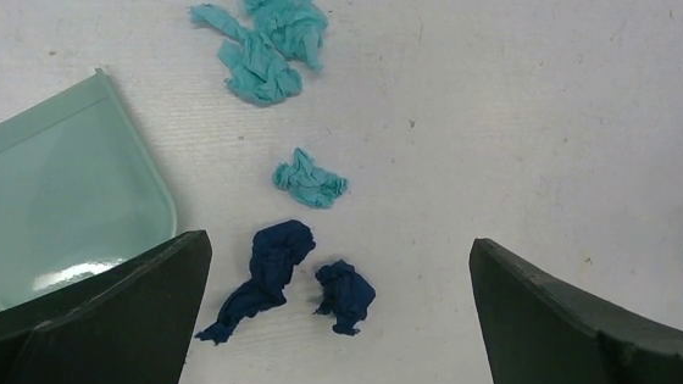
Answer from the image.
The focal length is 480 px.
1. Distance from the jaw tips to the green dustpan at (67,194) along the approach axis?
10.4 cm.
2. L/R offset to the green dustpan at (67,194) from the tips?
Left: 17.7 cm.
